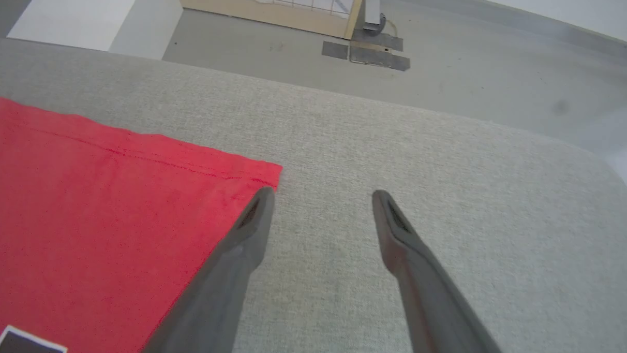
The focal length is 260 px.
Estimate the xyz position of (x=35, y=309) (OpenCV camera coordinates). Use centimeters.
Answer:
(-17.7, 8.5, 15.2)

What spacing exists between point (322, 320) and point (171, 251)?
0.11m

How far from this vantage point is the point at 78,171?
18.2cm

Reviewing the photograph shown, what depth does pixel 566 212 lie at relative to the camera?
23.6 centimetres

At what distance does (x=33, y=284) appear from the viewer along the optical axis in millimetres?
156

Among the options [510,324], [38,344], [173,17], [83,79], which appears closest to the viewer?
[38,344]

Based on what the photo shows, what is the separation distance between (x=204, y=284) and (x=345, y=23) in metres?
0.77

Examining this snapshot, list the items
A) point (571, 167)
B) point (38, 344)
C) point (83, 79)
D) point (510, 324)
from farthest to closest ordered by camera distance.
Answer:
point (571, 167), point (83, 79), point (510, 324), point (38, 344)

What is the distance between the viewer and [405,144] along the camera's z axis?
23.9cm

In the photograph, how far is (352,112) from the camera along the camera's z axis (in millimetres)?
252

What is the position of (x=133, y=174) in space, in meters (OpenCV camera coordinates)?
(-0.134, -0.002, 0.187)

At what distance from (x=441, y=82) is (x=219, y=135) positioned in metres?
0.72

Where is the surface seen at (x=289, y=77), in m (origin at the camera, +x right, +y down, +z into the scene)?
(-0.062, -0.264, 0.675)

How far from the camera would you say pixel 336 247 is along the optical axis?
0.19 m

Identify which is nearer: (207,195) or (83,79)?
(207,195)

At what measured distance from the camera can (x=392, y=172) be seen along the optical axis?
0.734 ft

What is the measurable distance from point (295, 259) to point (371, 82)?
62.5 centimetres

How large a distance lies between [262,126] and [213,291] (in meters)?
0.18

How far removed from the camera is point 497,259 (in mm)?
206

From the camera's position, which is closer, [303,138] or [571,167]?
[303,138]

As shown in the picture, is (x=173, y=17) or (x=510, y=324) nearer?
(x=510, y=324)

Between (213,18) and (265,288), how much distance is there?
0.80 metres

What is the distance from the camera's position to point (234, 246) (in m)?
0.08
